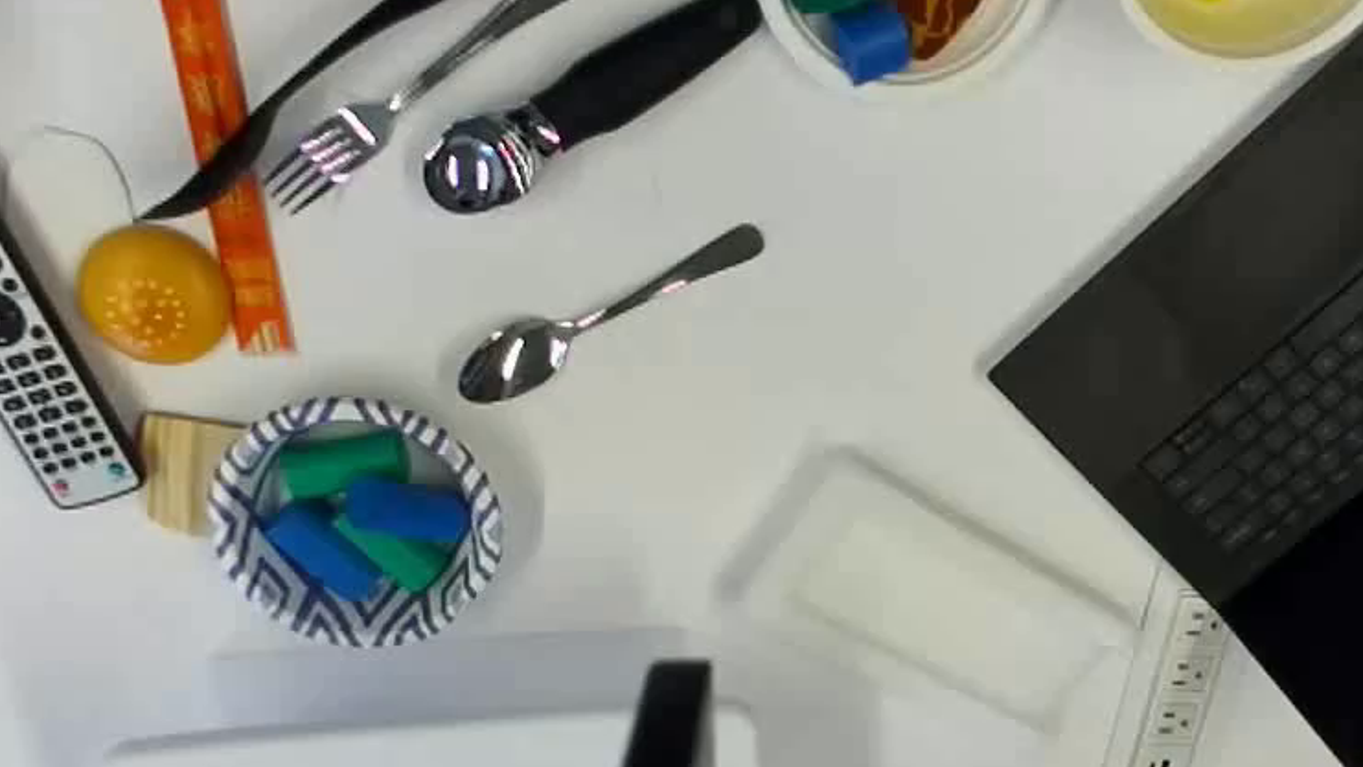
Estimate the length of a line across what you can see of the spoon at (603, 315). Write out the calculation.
Physical size ≈ 18.2 cm
Opposite edges: (461, 387), (762, 236)
Size in the image = √((762 − 461)² + (387 − 236)²) = 337 px
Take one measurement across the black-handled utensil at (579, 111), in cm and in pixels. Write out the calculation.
Physical size ≈ 18.1 cm
Opposite edges: (430, 191), (760, 17)
Size in the image = √((760 − 430)² + (191 − 17)²) = 373 px
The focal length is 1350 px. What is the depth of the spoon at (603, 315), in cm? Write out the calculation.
Distance = focal length × physical size ÷ size in the image = 1350 × 18.2 ÷ 337 = 72.9 cm
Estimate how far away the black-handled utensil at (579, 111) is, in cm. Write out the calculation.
Distance = focal length × physical size ÷ size in the image = 1350 × 18.1 ÷ 373 = 65.5 cm
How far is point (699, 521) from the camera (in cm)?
79.7
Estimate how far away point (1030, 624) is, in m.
0.846
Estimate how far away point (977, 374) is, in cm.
77.1
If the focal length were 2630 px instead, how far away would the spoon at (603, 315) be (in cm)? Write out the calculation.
Distance = focal length × physical size ÷ size in the image = 2630 × 18.2 ÷ 337 = 142.0 cm
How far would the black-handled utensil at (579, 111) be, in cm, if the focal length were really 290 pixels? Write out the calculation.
Distance = focal length × physical size ÷ size in the image = 290 × 18.1 ÷ 373 = 14.1 cm
